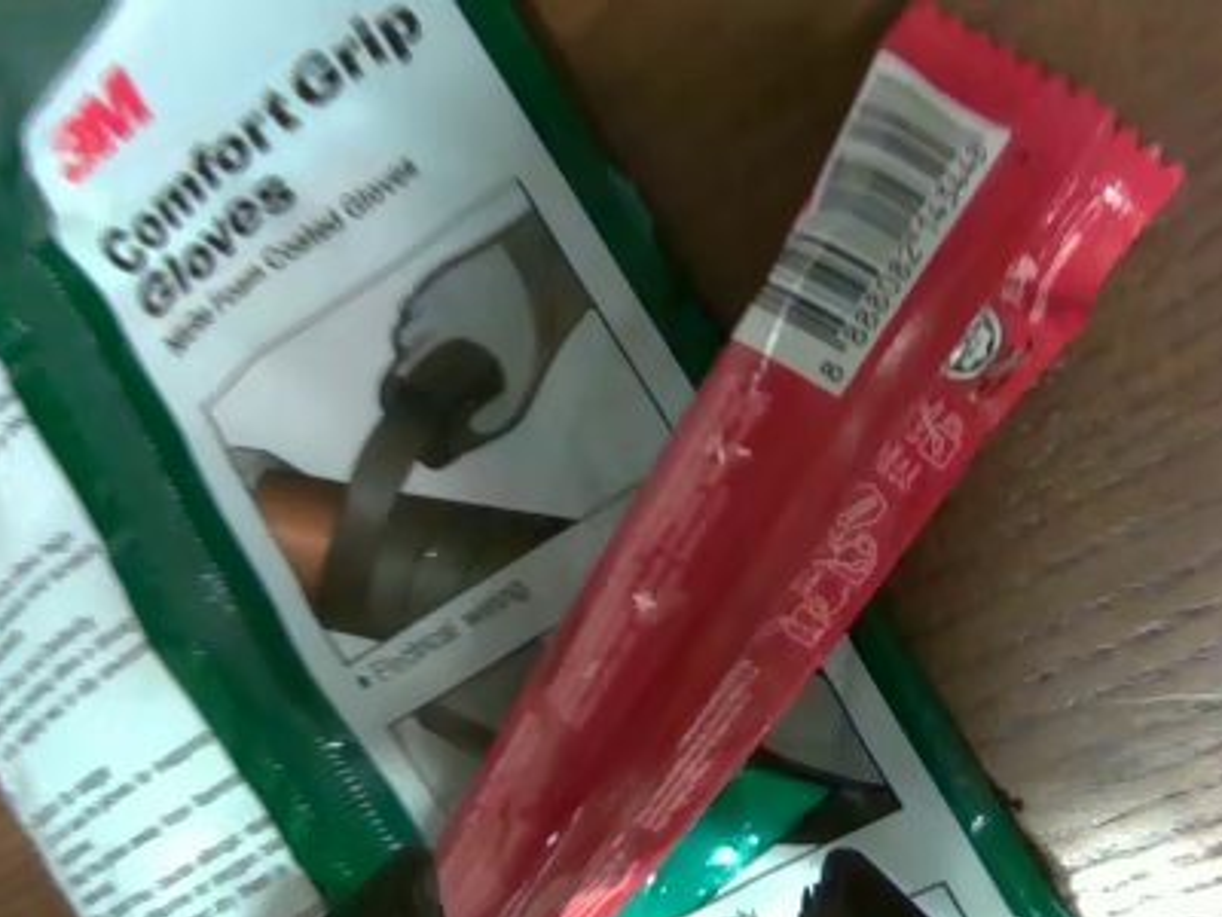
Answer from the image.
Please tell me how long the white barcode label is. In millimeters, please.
~29mm.
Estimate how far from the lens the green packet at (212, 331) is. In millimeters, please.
~125mm.
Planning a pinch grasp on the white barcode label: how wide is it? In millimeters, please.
~13mm.
